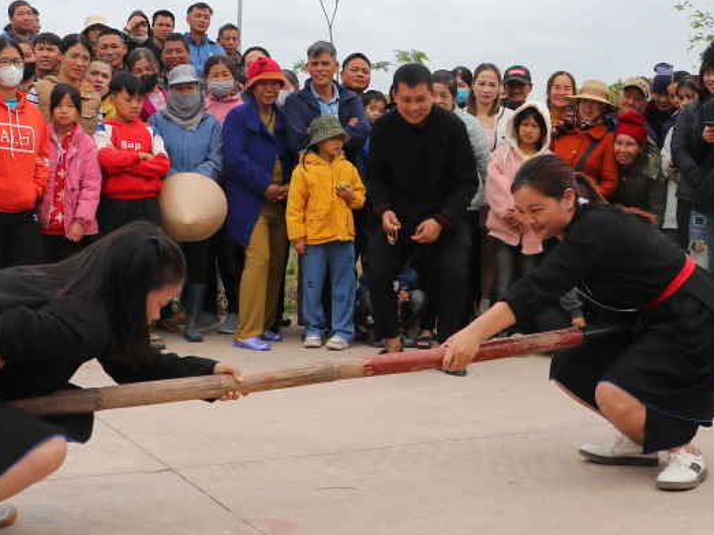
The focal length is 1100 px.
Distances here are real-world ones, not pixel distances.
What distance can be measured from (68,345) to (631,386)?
7.20 ft

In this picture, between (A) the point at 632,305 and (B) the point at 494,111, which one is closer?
(A) the point at 632,305

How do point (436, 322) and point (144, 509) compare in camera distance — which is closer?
point (144, 509)

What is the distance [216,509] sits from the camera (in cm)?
411

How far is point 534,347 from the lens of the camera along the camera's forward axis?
169 inches

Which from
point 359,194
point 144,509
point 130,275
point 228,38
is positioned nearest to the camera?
point 130,275

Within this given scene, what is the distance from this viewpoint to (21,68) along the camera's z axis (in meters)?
6.66

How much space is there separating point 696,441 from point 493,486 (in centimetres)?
127

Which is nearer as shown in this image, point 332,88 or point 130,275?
point 130,275

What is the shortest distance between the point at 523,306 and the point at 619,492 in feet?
2.85

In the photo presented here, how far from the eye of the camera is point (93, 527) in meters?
3.93

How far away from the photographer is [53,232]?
23.4ft

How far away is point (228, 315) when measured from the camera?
8.20m

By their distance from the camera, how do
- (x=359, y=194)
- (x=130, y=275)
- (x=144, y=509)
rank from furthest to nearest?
1. (x=359, y=194)
2. (x=144, y=509)
3. (x=130, y=275)

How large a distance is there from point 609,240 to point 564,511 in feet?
3.49

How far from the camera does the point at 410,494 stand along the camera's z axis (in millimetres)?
4272

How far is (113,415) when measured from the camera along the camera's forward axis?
5.61 meters

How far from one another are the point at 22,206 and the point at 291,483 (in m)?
3.19

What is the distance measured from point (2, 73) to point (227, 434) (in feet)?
9.25

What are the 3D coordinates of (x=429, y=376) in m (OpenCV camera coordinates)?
(0.45, 0.67, 6.84)

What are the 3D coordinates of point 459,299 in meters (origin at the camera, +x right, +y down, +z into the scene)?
(0.67, 0.21, 7.20)

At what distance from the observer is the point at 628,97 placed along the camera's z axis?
846cm

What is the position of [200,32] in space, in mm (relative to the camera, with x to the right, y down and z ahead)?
(-1380, -2079, 9728)
